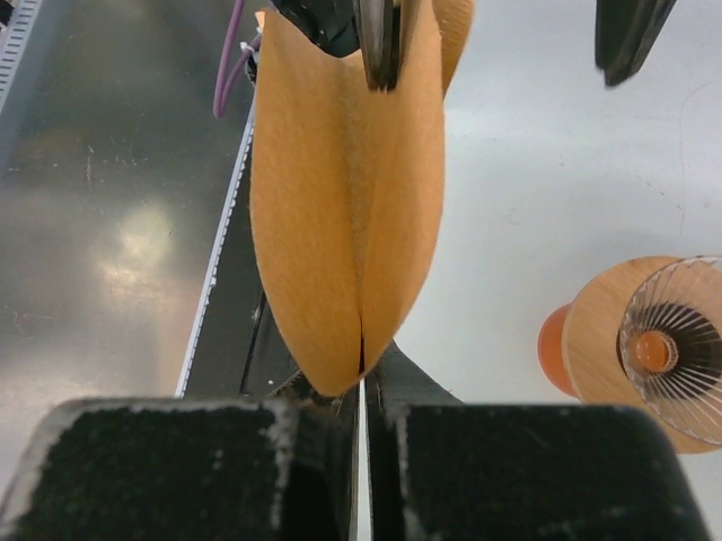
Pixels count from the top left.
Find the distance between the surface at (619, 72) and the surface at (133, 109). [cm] 56.4 centimetres
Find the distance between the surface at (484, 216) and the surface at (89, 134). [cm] 47.9 centimetres
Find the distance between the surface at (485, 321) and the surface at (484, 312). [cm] 0.9 centimetres
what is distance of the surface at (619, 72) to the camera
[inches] 4.5 inches
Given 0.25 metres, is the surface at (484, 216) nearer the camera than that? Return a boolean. false
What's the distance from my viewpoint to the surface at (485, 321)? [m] 0.425 metres
